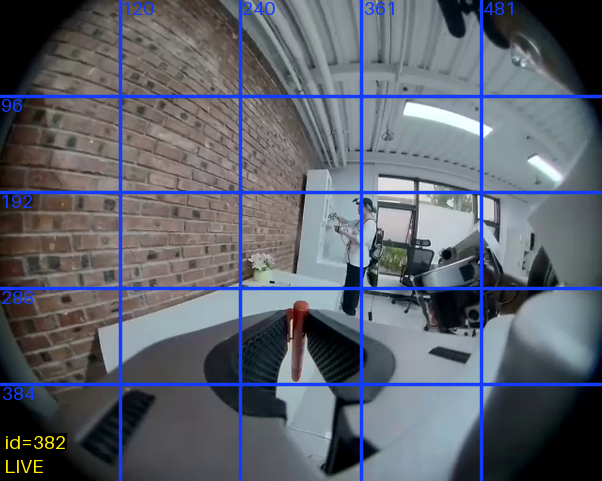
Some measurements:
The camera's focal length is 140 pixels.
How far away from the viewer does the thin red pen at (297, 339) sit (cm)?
10.3
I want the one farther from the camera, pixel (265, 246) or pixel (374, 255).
pixel (374, 255)
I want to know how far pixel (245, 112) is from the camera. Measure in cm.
68.3
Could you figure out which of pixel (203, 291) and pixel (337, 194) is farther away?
pixel (337, 194)
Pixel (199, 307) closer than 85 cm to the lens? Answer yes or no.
yes
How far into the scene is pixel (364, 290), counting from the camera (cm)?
256.0
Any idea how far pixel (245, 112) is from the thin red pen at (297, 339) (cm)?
111.7
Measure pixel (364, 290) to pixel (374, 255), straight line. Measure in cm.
113.6
